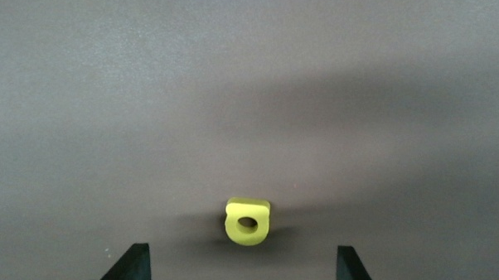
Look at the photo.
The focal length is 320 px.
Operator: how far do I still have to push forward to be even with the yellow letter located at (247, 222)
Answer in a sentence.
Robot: Along where the gripper points, the separation between its tips and the yellow letter located at (247, 222) is 0.8 inches.
